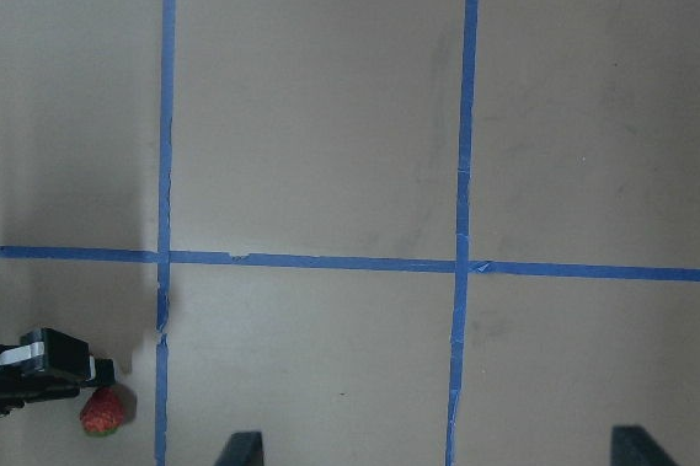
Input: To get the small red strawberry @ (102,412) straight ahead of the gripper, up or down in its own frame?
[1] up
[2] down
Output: 2
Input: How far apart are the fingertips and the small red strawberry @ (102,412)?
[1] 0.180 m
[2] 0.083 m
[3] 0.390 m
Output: 3
